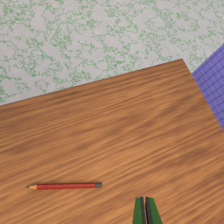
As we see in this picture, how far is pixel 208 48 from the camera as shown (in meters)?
1.75

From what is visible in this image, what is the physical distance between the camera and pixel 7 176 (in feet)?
1.26

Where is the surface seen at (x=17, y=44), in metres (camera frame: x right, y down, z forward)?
(-0.514, -0.371, 1.350)

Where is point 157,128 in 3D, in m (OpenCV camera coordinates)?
(0.093, 0.034, 0.485)

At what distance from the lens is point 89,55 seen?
144.7 centimetres

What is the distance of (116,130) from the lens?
1.510 ft

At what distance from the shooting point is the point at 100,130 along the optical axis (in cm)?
45.2

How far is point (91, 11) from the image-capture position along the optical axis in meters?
1.58

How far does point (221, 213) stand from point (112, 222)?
0.22 metres

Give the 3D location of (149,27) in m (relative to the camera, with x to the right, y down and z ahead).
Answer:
(0.265, -0.589, 1.669)

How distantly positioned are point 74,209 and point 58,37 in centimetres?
122.9

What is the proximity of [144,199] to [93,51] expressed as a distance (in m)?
1.18

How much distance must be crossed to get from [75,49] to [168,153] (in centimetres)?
111.5

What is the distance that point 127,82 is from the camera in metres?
0.51

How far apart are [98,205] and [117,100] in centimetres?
20.0

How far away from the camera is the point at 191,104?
0.53m

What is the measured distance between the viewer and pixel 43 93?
1.28m
